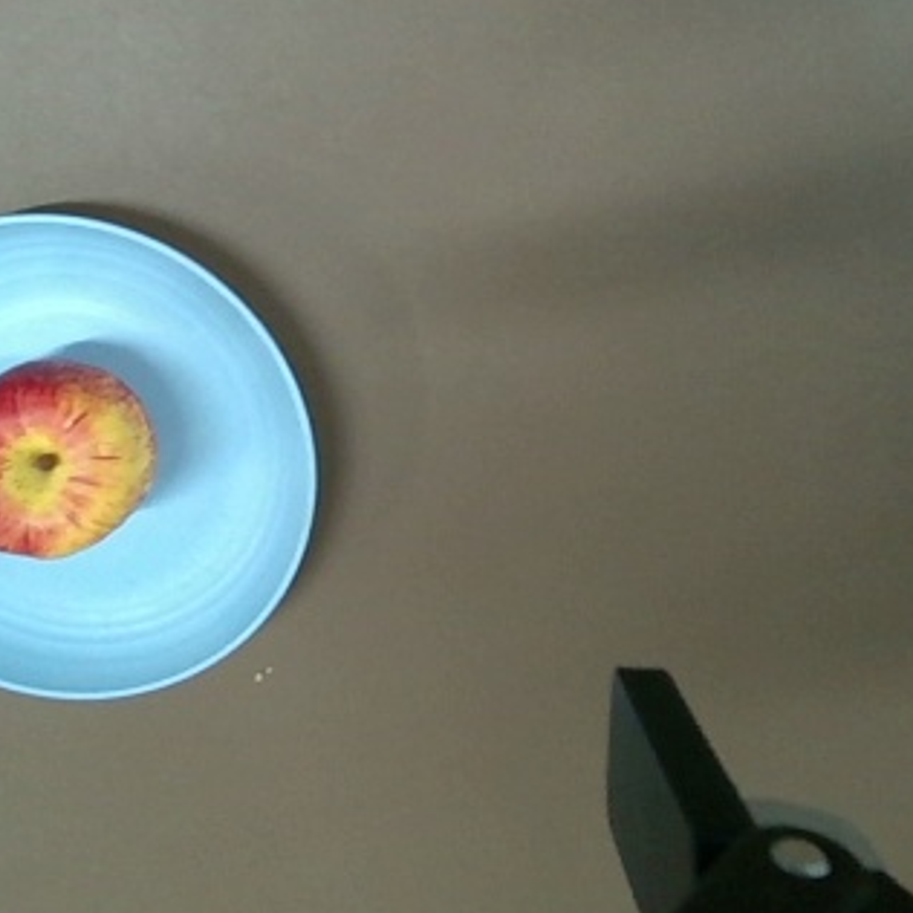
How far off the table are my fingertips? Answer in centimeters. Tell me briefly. The drop is 27.4 centimetres.
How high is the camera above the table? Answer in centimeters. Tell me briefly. It's 41.6 centimetres up.
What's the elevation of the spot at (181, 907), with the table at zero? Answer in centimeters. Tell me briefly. Its height is 0.0 centimetres.
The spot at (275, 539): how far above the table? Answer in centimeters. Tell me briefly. Its height is 1.6 centimetres.
